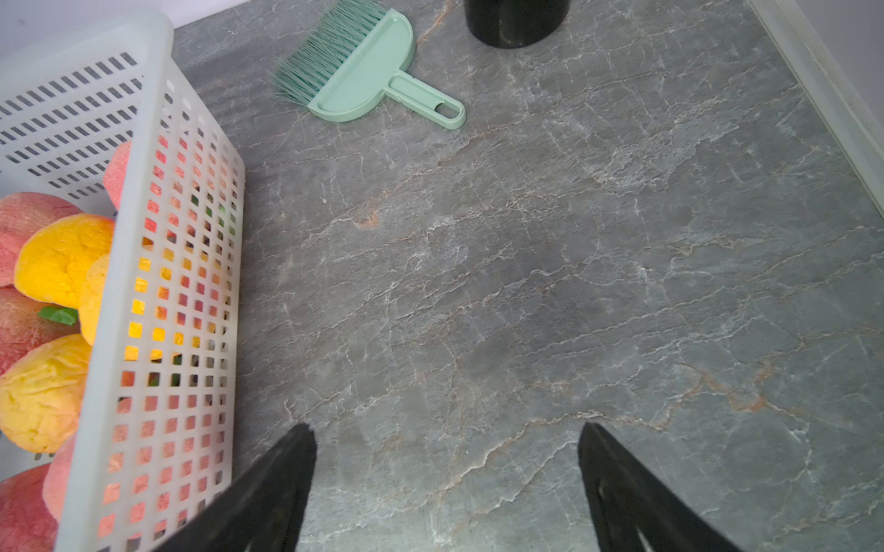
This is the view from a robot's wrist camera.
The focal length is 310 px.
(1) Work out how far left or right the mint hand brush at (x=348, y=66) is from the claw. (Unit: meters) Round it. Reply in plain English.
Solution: I need to move sideways to line up with the mint hand brush at (x=348, y=66), and the move is 0.09 meters to the left.
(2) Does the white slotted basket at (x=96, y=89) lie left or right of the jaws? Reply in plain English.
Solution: To center on the white slotted basket at (x=96, y=89), the arm must translate left.
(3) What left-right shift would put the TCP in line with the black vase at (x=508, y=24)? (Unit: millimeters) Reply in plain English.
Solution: The off-center distance of the black vase at (x=508, y=24) from the gripper centerline is 49 millimeters to the right.
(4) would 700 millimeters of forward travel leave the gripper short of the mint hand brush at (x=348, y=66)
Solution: No.
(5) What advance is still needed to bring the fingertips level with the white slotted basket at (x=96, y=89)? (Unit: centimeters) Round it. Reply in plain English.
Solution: The approach depth from the fingertips to the white slotted basket at (x=96, y=89) is about 20 centimeters.
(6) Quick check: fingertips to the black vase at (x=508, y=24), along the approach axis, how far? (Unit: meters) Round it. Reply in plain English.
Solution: The fingertips would draw level with the black vase at (x=508, y=24) after a forward move of 0.24 meters.
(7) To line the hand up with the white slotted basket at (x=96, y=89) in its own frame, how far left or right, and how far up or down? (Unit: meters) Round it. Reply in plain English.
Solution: To center the white slotted basket at (x=96, y=89) on the tool axis, the gripper moves 0.26 meters to the left and 0.10 meters up.
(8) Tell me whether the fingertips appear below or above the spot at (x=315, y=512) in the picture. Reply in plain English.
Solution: The fingertips appear above the spot at (x=315, y=512) in the picture.
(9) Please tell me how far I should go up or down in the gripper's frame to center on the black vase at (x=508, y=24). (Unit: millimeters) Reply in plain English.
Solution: The TCP, moving up or down in the tool frame to center on the black vase at (x=508, y=24), needs to go 140 millimeters up.
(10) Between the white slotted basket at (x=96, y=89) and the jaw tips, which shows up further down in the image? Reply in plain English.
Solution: In the image, the jaw tips appear further down.
